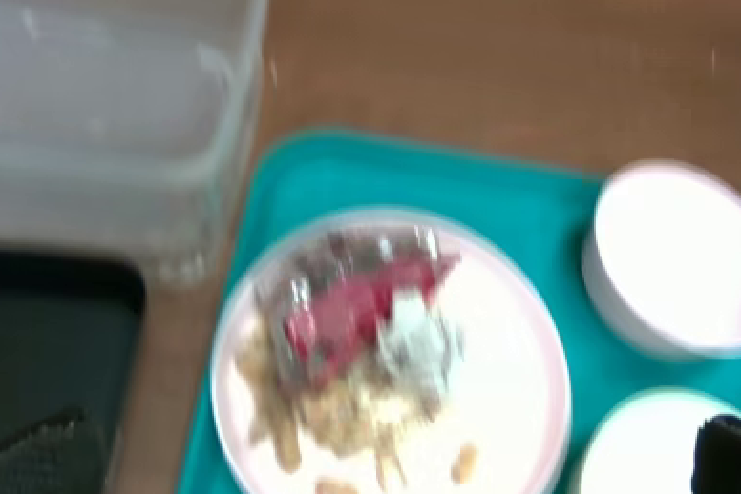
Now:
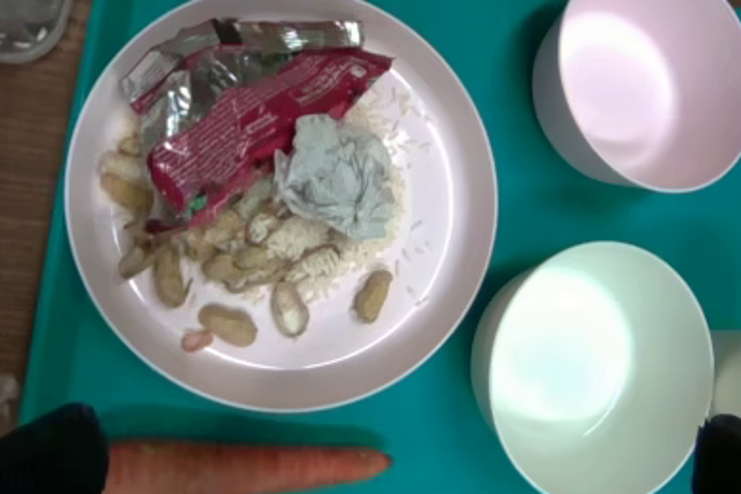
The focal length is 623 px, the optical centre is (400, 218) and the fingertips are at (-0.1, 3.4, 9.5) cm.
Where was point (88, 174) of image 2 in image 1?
[228, 361]
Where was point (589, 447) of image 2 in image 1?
out of view
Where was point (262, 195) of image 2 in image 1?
[365, 367]
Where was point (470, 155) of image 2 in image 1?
[537, 330]
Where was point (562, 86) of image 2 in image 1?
[603, 263]
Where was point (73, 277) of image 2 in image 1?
[212, 447]
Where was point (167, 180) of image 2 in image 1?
[299, 336]
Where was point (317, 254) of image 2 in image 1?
[414, 420]
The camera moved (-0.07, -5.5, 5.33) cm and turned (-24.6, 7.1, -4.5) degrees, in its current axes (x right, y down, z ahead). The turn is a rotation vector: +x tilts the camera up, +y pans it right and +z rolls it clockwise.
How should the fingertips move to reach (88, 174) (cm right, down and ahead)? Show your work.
Same point in image 1: (228, 361)
Lens distortion: small
Without the rotation = (228, 361) rotated by (24.6, -7.1, 4.5) degrees = (140, 72)
Parallax in y = 72 - 174 = -102 px
Pixels from centre = 72 - 218 = -146 px
Depth = (focal length × move down - pixels from centre × move ahead) / parallax = (623 × (-5.5) - (-146) × 5.33) / (-102) = (-3426.5 - (-778.18)) / (-102) = -2648.32 / (-102) = 26.0 cm
Right of the camera = (x - centre x) × depth / focal length = (88 - 400) × 26.0 / 623 = -13.0 cm
Down from the camera = (y - centre y) × depth / focal length = (174 - 218) × 26.0 / 623 = -1.8 cm
From the fingertips = (right, down, depth) - fingertips = (-13.0, -1.8, 26.0) - (-0.1, 3.4, 9.5) = (-12.9, -5.2, 16.5) cm
Between the fingers? no
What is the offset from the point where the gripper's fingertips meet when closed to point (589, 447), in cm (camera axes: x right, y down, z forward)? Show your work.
Same point in image 1: out of view, so can't triangulate
Estimated depth ≈ 30.8 cm
Right of the camera = (x - centre x) × depth / focal length = (589 - 400) × 30.8 / 623 = 9.3 cm
Down from the camera = (y - centre y) × depth / focal length = (447 - 218) × 30.8 / 623 = 11.3 cm
From the fingertips = (right, down, depth) - fingertips = (9.3, 11.3, 30.8) - (-0.1, 3.4, 9.5) = (9.4, 7.9, 21.3) cm
Between the fingers? no
